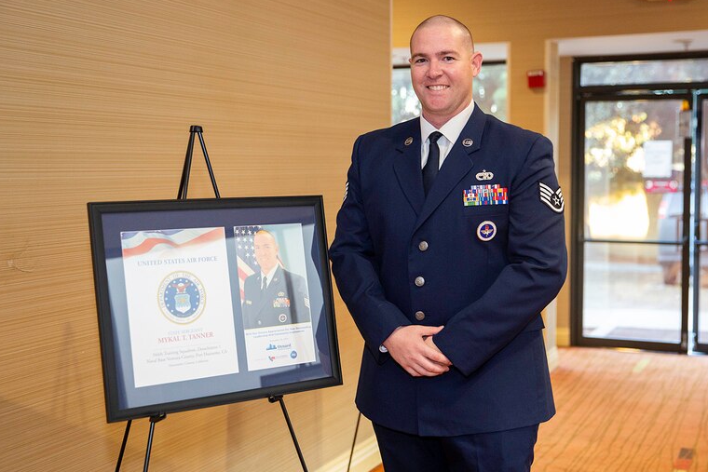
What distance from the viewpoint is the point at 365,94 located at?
4.12m

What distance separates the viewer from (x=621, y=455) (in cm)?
451

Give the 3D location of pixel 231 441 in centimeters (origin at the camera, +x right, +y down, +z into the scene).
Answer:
(-46, 78, 314)

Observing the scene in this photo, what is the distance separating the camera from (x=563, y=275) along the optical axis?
209 centimetres

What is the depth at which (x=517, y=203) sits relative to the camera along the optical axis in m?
2.08

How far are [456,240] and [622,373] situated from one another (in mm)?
4849

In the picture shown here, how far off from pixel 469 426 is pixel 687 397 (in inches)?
167

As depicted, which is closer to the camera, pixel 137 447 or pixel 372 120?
pixel 137 447

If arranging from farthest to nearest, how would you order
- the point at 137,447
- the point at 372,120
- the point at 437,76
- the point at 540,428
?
the point at 540,428
the point at 372,120
the point at 137,447
the point at 437,76

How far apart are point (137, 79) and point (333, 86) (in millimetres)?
1330

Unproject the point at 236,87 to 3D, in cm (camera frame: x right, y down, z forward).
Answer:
(-44, -56, 312)

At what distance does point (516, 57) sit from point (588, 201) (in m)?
1.67

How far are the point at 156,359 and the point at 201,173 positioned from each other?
38.0 inches

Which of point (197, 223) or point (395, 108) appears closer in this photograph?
point (197, 223)

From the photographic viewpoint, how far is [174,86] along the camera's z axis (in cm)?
281

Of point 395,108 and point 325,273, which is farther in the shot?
point 395,108

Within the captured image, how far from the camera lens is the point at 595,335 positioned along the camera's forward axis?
24.5 feet

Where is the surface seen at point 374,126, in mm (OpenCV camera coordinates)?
(101, -556, 4208)

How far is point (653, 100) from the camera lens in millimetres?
7077

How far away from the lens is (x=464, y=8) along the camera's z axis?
21.1ft

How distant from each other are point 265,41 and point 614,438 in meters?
3.10

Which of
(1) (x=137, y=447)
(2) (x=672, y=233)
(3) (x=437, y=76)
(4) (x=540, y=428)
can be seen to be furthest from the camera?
(2) (x=672, y=233)

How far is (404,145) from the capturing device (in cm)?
227
